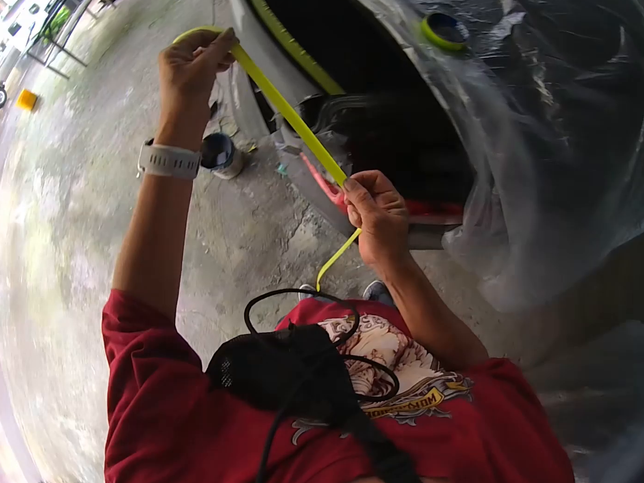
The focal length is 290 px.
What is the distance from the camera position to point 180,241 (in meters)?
0.31

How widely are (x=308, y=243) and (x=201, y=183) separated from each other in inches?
28.99

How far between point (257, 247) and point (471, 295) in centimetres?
122.9

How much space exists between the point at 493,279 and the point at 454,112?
734mm

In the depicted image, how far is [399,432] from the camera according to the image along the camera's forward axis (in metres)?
0.20

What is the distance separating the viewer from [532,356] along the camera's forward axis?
3.832 feet

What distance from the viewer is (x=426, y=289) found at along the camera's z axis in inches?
14.12

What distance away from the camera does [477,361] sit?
347mm

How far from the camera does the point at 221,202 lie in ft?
5.02

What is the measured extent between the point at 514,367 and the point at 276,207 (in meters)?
1.36

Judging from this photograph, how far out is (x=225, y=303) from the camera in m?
1.47

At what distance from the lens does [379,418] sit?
227 millimetres

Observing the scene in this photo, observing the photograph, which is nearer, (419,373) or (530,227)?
(419,373)

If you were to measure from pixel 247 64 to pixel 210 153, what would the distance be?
1.22 m

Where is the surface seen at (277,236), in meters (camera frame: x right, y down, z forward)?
(-0.235, -0.025, 1.505)

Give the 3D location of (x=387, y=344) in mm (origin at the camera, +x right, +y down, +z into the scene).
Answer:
(83, 133, 346)

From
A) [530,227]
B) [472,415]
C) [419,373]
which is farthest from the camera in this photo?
[530,227]

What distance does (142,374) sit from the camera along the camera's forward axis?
8.46 inches

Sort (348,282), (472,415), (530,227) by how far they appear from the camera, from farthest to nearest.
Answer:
1. (348,282)
2. (530,227)
3. (472,415)

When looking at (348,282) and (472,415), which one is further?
(348,282)

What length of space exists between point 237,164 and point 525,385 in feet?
4.96

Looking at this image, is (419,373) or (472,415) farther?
(419,373)

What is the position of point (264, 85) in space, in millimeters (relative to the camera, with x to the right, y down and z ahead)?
(-65, -174, 281)
